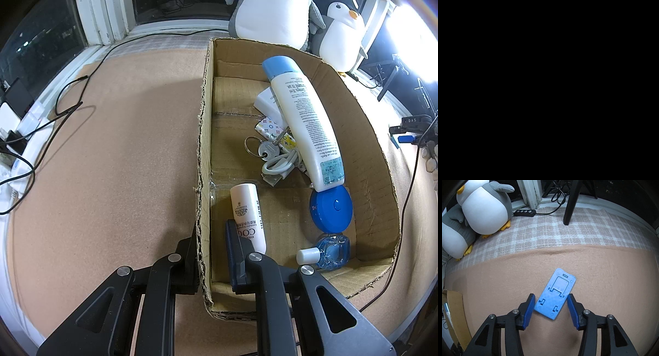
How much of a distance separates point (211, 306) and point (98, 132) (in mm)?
212

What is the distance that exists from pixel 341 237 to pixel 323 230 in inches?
0.95

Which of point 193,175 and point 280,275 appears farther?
point 193,175

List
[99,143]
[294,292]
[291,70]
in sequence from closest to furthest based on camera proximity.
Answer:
[294,292] → [291,70] → [99,143]

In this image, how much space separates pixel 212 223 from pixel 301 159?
0.09 m

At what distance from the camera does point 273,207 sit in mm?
138

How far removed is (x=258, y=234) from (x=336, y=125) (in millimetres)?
174

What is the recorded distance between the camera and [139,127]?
16.9 centimetres

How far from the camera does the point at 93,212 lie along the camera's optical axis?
0.433ft

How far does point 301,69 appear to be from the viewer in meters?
0.18

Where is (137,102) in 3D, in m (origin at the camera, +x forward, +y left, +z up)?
(0.184, 0.102, 0.103)

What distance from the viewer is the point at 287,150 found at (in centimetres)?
14.8

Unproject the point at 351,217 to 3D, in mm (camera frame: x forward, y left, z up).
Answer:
(121, -128, -33)

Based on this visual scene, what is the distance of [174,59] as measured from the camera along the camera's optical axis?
0.752 ft

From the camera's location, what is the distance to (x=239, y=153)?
0.516 ft

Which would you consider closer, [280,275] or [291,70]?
[280,275]

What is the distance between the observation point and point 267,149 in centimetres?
15.4

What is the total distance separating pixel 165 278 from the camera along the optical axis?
0.210 feet

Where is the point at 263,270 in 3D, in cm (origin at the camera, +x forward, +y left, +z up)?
(6.8, -2.1, -4.0)

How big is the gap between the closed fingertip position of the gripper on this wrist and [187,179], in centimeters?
4.9

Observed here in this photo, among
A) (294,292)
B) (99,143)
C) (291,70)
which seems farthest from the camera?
(99,143)

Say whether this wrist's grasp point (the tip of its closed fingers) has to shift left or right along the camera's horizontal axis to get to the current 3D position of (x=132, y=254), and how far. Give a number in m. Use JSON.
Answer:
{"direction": "left", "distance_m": 0.071}

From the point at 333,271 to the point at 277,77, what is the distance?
0.19m

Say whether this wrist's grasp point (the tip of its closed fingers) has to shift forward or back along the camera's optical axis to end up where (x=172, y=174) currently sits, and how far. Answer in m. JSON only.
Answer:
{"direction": "forward", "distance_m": 0.020}

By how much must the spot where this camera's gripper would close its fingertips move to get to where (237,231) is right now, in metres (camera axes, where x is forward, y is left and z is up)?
(-0.027, -0.014, 0.004)

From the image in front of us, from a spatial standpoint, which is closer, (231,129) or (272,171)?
(272,171)
